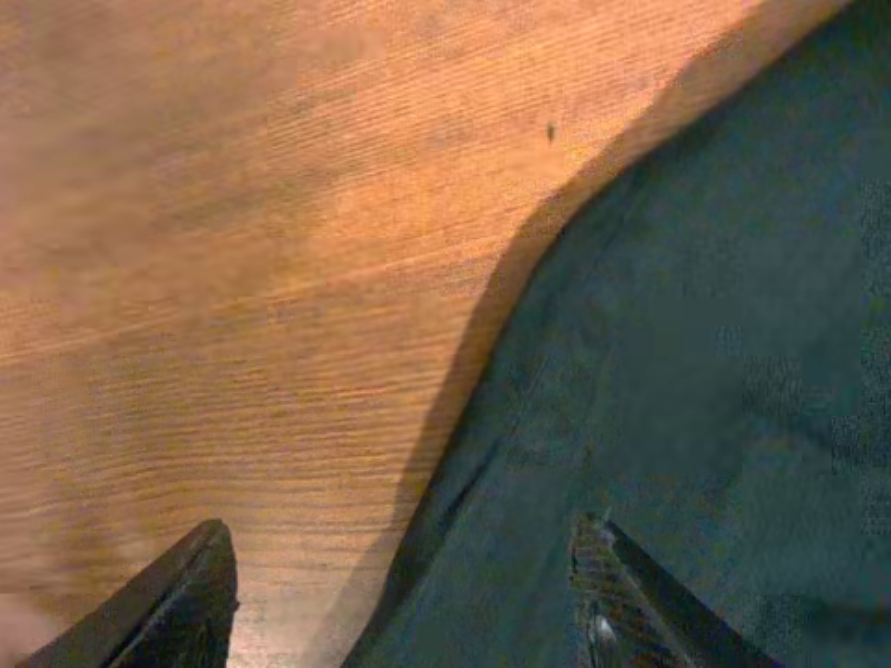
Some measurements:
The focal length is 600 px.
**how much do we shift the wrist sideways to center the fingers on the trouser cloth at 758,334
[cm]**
Approximately 11.2 cm right.

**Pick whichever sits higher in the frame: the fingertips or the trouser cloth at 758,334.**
The trouser cloth at 758,334 is higher in the frame.

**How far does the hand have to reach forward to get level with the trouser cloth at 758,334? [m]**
Approximately 0.092 m.

